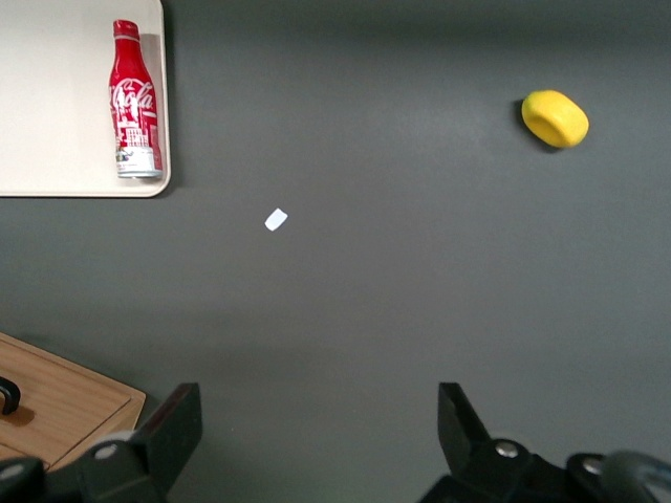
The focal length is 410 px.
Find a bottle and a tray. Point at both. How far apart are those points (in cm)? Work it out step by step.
Bottle: at (131, 86), depth ≈ 48.5 cm
Tray: at (57, 44), depth ≈ 52.2 cm
Gap in the image plane ≈ 13.6 cm
Depth gap = 52.2 − 48.5 = 3.7 cm
Total distance = √(gap in the image plane² + depth gap²) = √(13.6² + 3.7²) = 14.1 cm
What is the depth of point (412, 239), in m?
0.546
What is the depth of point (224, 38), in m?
0.517
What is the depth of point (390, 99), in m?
0.522
